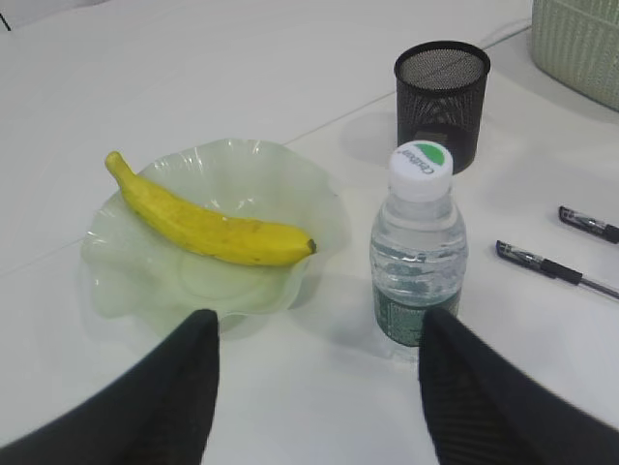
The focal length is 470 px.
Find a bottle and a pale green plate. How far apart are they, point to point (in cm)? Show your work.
Bottle: pixel (418, 244), depth ≈ 26.4 cm
Pale green plate: pixel (140, 275), depth ≈ 42.2 cm
Difference in the image plane ≈ 21.3 cm
Depth difference = 42.2 − 26.4 = 15.8 cm
Total distance = √(difference in the image plane² + depth difference²) = √(21.3² + 15.8²) = 26.5 cm
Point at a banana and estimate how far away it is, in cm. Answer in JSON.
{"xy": [242, 241], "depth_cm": 40.5}
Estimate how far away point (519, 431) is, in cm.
6.9
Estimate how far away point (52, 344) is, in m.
0.409
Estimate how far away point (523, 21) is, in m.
0.651
